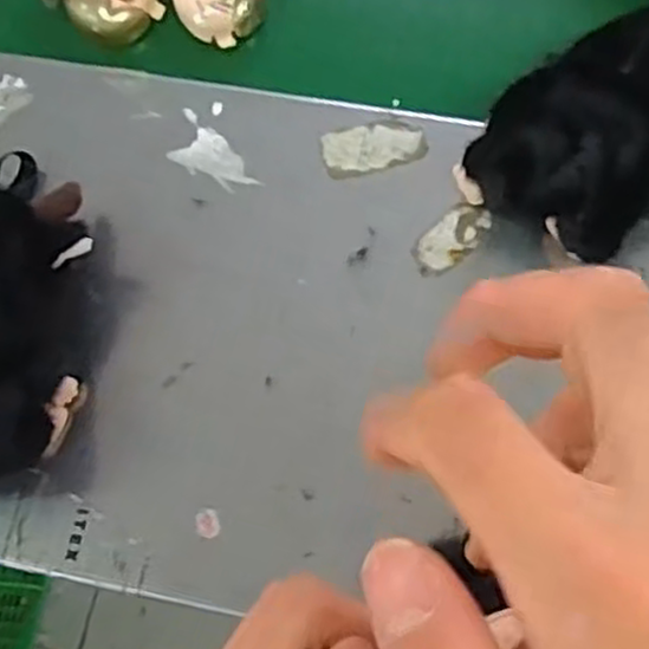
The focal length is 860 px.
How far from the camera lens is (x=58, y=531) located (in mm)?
376

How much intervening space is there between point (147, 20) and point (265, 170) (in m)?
0.13

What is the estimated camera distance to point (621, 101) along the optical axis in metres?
0.36

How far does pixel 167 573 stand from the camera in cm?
36.2

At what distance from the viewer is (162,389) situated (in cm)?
39.0

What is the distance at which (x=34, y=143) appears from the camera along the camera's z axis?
441mm

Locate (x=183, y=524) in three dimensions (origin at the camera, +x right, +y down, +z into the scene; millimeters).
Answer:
(-57, 83, 367)

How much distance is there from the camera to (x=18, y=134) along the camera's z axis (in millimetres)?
447

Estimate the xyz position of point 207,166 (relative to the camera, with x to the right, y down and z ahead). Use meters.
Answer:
(-0.054, -0.075, 0.424)

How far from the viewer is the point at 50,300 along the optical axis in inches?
15.04

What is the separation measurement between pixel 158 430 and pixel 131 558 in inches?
2.12

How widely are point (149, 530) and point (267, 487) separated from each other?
2.04 inches

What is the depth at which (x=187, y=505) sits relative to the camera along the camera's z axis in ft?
1.21

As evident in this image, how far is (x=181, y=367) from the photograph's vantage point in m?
0.39

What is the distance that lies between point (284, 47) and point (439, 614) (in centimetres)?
38.9

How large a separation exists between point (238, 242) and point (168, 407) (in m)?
0.08

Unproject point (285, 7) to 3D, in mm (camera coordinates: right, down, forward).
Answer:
(-19, -173, 483)

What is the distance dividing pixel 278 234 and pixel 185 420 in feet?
0.31
